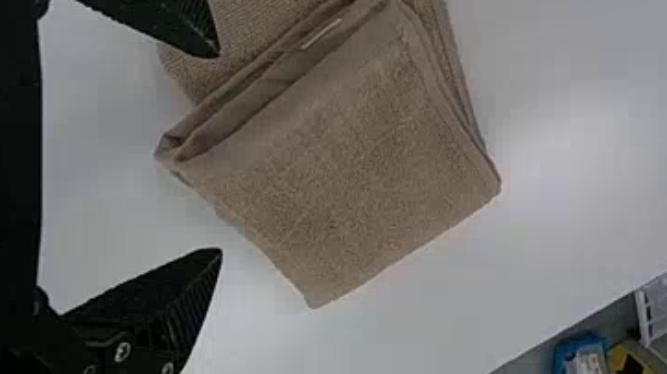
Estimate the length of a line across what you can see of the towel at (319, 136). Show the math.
Actual size ≈ 18.7 cm
Edges: (205, 196), (452, 68)
Size in pixels = √((452 − 205)² + (196 − 68)²) = 278 px
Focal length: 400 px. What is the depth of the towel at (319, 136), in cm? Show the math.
Distance = focal length × actual size ÷ size in pixels = 400 × 18.7 ÷ 278 = 26.9 cm
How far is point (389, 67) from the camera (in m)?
0.263
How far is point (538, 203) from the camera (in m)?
0.366
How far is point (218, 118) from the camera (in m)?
0.241
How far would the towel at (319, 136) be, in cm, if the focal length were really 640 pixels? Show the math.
Distance = focal length × actual size ÷ size in pixels = 640 × 18.7 ÷ 278 = 43.1 cm
